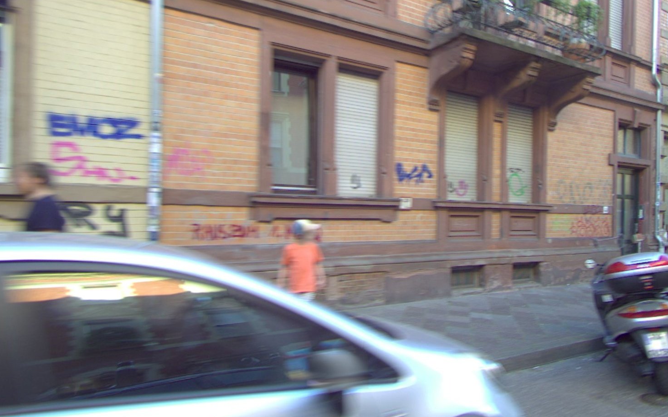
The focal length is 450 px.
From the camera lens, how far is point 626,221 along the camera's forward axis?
1094 cm

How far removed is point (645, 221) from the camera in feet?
35.5

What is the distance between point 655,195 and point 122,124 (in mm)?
11881

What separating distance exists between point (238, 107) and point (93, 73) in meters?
1.63

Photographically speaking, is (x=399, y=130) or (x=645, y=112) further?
(x=645, y=112)

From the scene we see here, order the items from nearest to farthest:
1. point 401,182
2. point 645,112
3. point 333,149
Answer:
point 333,149, point 401,182, point 645,112

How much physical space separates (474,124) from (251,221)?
14.9ft

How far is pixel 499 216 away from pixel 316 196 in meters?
3.86

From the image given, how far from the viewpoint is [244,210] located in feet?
19.1

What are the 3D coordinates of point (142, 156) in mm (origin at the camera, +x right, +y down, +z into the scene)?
(-2205, -576, 5221)

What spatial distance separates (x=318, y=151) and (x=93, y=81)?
2.91m

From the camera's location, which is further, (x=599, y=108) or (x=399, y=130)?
(x=599, y=108)

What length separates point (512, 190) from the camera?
8.67 metres

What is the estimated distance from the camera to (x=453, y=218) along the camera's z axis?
769 cm

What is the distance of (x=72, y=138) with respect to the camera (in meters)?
4.87

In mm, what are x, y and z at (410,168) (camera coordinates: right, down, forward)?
(1227, -619, 7156)

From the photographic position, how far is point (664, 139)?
11.8 meters

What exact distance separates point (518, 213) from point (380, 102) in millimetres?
3676

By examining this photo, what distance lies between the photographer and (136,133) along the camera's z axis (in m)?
5.18

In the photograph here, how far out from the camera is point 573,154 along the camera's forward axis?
932cm

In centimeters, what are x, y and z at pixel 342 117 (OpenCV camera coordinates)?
(13, -130, 672)

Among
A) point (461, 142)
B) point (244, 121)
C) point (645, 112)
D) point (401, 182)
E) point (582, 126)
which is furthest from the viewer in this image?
point (645, 112)
